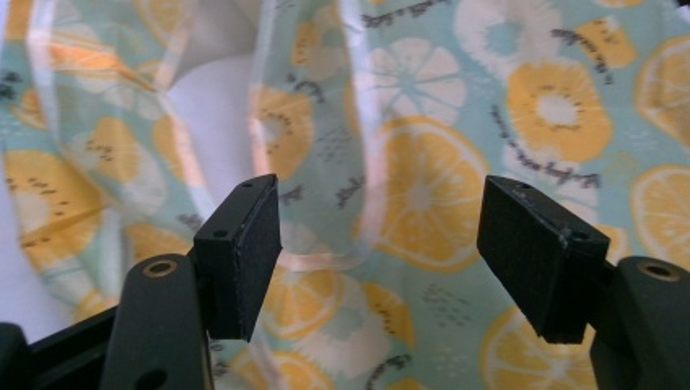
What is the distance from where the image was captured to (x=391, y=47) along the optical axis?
0.131m

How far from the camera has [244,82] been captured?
0.199m

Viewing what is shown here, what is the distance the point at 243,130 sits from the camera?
187 mm

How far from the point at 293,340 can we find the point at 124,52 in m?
0.150

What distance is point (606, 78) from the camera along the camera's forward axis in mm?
144

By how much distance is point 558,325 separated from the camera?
2.76 inches

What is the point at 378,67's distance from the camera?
0.129m

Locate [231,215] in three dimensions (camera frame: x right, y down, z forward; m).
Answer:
(-0.025, 0.004, 0.079)

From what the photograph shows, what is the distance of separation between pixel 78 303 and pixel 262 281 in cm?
8.1

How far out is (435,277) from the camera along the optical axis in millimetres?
121

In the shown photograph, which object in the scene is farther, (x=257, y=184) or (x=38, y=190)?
(x=38, y=190)

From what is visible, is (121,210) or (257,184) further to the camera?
(121,210)

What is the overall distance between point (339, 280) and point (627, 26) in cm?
16.0

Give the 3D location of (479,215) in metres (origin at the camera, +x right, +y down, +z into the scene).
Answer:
(0.042, 0.006, 0.110)

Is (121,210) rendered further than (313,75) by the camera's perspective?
No

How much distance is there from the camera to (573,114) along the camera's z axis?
0.459 ft

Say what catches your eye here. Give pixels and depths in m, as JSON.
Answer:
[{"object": "cloth", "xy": [423, 122], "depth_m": 0.120}]

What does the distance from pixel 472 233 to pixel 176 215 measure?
0.102 metres
